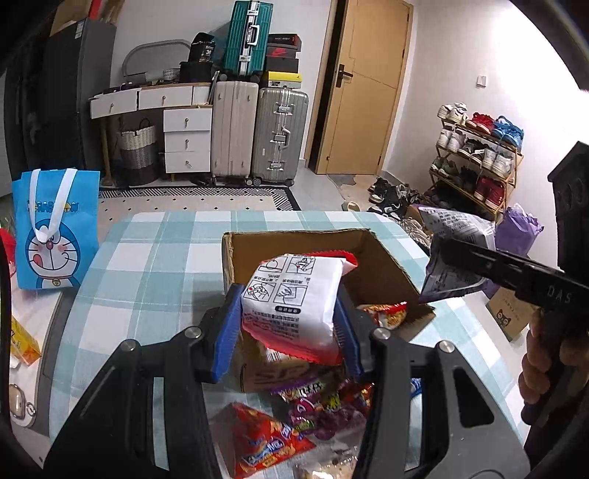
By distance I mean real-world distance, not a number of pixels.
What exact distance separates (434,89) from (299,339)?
3.086 metres

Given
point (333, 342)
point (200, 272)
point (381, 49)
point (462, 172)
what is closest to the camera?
point (333, 342)

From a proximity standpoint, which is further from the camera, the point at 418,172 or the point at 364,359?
the point at 418,172

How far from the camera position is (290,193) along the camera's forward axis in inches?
86.57

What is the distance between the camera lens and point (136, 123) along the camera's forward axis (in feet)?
5.664

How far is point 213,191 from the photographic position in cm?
199.9

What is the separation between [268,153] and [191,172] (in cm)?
77.0

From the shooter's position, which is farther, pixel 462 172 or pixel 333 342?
pixel 462 172

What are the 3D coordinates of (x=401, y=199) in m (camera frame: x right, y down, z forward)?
(1.193, -0.331, 2.157)

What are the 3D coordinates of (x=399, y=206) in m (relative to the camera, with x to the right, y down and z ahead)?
(1.140, -0.257, 2.099)

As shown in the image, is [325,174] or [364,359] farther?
[325,174]

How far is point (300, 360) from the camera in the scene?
182 mm

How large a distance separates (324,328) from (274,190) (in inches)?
85.21

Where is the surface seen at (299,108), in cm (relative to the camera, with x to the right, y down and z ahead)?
(10.8, -111.3, 183.6)

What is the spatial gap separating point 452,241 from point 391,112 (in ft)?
10.561

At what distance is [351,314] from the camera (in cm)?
8.3

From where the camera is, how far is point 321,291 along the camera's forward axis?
0.096 m

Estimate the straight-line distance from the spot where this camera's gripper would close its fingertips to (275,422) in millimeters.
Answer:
165

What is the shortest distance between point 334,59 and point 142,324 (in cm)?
289.1

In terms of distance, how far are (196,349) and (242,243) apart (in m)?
0.268

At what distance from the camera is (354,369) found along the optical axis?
6.0 cm

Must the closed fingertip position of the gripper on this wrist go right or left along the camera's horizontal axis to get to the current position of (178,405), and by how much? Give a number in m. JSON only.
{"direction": "left", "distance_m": 0.027}

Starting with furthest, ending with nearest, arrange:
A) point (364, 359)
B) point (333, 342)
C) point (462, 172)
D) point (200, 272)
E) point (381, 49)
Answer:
point (381, 49) > point (462, 172) > point (200, 272) > point (333, 342) > point (364, 359)

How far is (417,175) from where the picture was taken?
8.050ft

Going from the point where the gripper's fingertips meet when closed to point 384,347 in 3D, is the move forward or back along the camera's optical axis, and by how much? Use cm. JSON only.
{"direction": "back", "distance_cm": 6.9}

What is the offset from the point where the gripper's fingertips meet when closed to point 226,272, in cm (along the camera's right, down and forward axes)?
(-7.3, 1.5, 13.4)

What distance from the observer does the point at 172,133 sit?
1.720 meters
